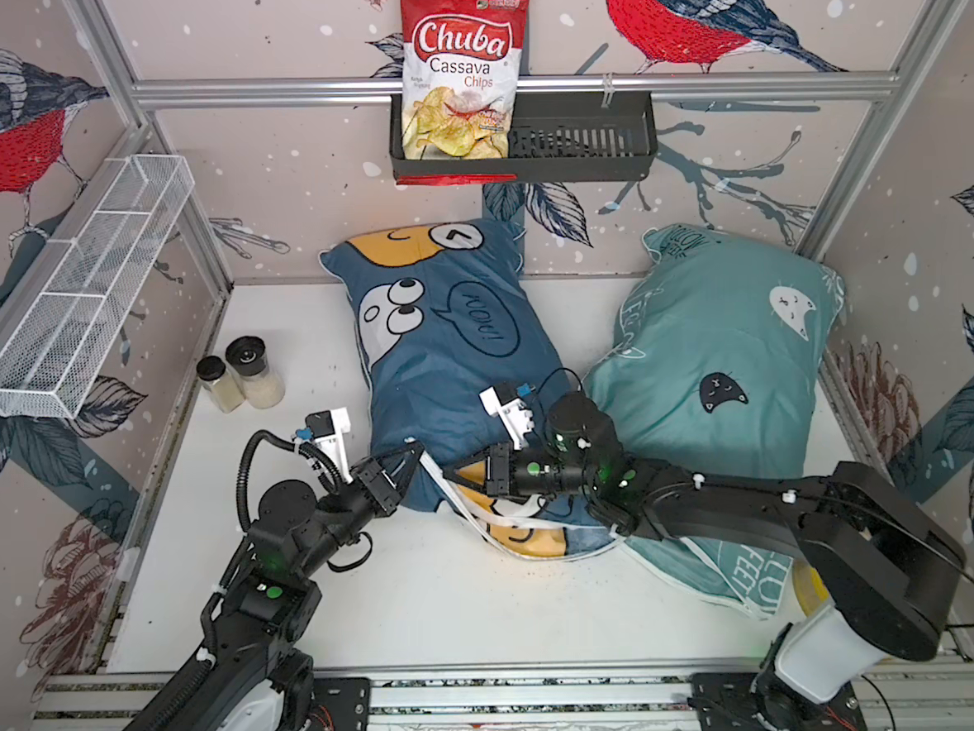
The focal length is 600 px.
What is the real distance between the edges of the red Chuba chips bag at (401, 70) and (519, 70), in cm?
17.1
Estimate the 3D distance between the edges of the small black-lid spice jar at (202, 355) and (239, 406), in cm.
10.7
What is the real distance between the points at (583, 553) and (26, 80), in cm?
96.2
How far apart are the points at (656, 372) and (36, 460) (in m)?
0.856
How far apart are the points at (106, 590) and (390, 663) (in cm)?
44.7
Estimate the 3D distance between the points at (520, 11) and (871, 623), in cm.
81.3
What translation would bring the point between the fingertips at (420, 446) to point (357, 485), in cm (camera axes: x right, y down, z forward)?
-6.7, 3.3, -7.0
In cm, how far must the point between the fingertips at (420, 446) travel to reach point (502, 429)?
10.9
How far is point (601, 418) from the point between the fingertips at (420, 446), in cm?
24.5
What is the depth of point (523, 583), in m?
0.849
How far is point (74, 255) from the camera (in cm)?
78.1
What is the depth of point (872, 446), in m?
1.036
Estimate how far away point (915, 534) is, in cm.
47.4
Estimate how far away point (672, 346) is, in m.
0.923
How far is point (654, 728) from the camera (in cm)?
73.5
